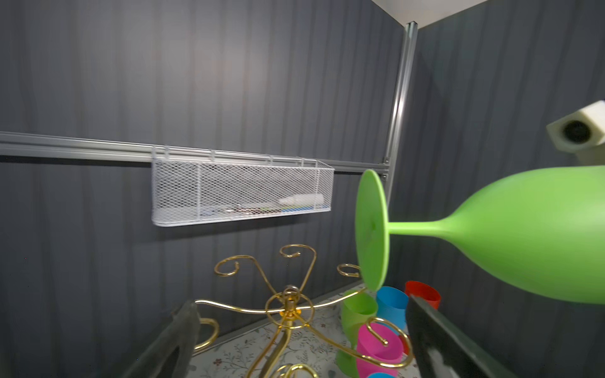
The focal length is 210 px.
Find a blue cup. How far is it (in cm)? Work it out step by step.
Location: (391, 298)
Endpoints: (390, 321), (393, 287)
Apparent size = √((393 − 390)² + (321 − 287)²) = 34 px
Actual size ≈ 8.5 cm
Depth = focal length × actual size / apparent size = 210 × 8.5 / 34 = 52.5 cm
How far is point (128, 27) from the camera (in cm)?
37.2
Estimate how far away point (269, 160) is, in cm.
55.5
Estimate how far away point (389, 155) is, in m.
0.84
